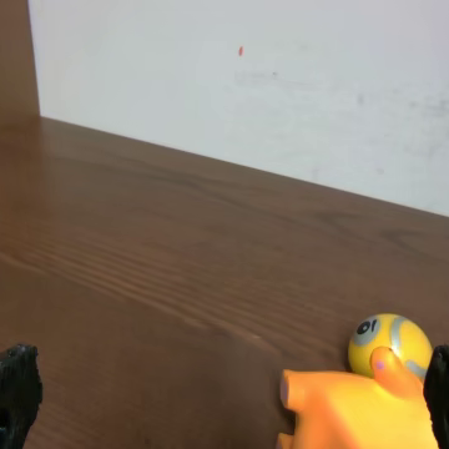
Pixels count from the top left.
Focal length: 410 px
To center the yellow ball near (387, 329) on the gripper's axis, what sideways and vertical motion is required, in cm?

11.2 centimetres right; 11.7 centimetres down

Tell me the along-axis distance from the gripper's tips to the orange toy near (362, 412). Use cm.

7.7 centimetres

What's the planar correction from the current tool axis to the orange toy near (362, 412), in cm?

7.2 centimetres right; 11.0 centimetres down

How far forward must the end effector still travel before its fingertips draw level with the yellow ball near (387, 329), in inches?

5.9 inches

